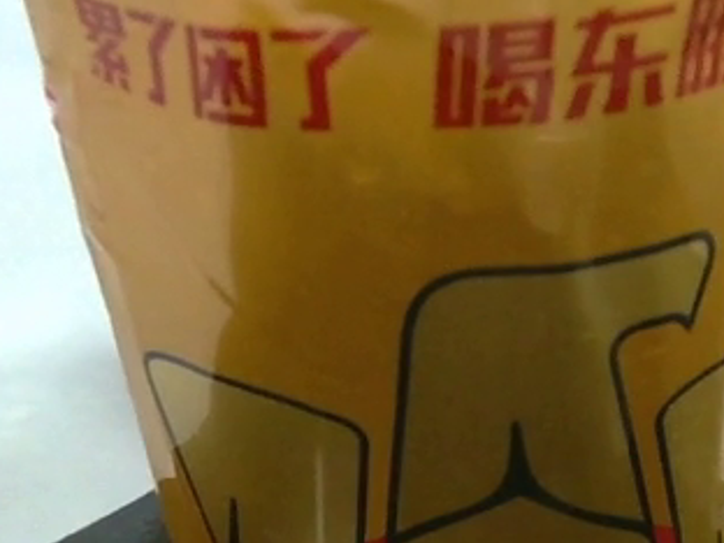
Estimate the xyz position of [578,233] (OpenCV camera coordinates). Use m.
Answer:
(0.015, -0.003, 0.063)

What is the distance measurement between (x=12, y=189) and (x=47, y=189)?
1.8 centimetres

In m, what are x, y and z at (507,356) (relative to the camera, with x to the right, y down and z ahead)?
(0.011, 0.006, 0.067)

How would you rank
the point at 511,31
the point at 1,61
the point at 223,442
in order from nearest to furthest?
the point at 511,31
the point at 223,442
the point at 1,61

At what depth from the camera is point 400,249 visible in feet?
0.210

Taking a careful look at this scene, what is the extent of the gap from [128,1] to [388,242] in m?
0.023

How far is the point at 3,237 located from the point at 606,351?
0.493m

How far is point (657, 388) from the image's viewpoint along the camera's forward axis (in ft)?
0.230

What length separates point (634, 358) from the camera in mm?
68

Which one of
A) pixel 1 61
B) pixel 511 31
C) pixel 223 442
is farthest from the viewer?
pixel 1 61

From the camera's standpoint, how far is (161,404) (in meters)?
0.081

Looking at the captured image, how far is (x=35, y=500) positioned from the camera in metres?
0.421

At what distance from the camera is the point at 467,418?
70 mm

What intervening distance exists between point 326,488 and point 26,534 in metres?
0.377

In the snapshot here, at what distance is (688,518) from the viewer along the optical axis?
7.8 centimetres

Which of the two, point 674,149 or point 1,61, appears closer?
point 674,149

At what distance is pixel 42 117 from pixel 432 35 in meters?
0.556

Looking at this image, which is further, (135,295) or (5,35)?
(5,35)

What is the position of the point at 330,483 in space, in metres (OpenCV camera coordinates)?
(-0.003, 0.018, 0.075)

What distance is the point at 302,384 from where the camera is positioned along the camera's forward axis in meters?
0.071

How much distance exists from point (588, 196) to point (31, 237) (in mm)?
492

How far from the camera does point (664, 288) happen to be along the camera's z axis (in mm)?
66
